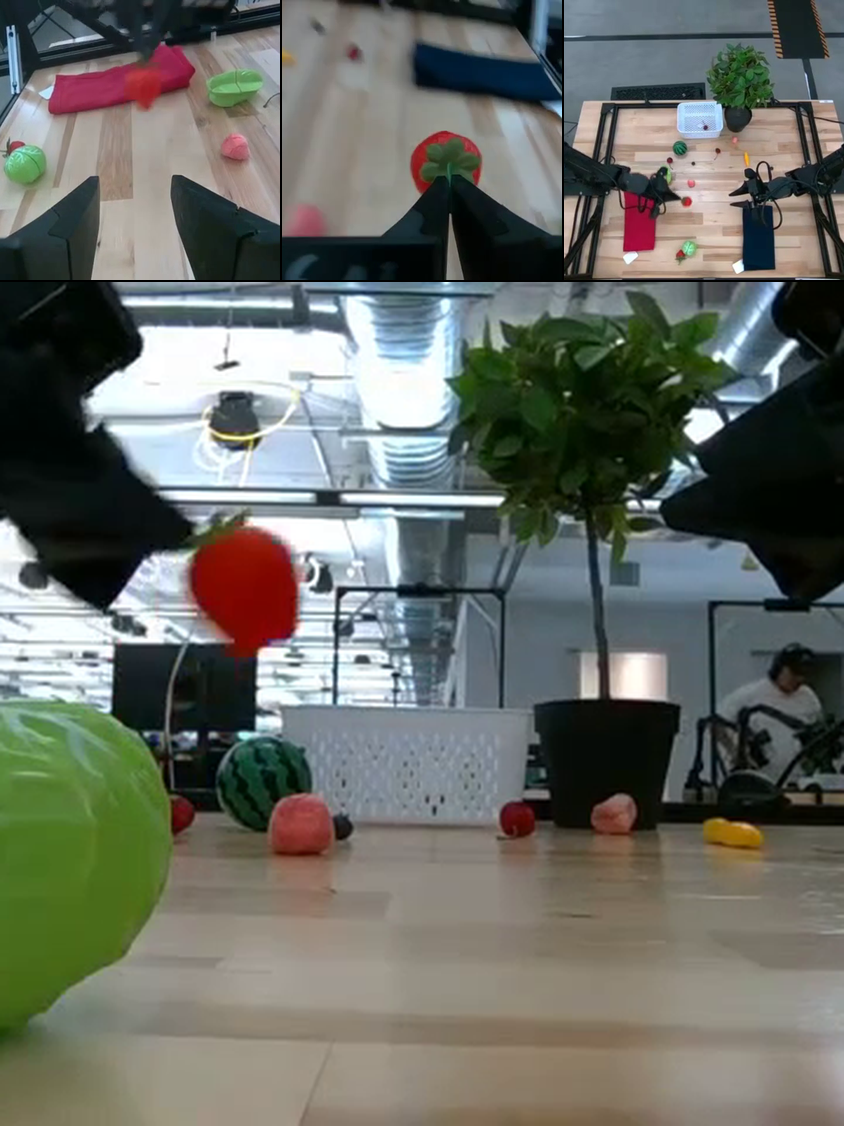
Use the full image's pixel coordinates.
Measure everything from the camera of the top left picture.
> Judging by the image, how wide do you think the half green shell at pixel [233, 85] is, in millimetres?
~45 mm
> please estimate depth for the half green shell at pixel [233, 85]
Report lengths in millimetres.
~335 mm
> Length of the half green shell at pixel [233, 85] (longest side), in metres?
~0.073 m
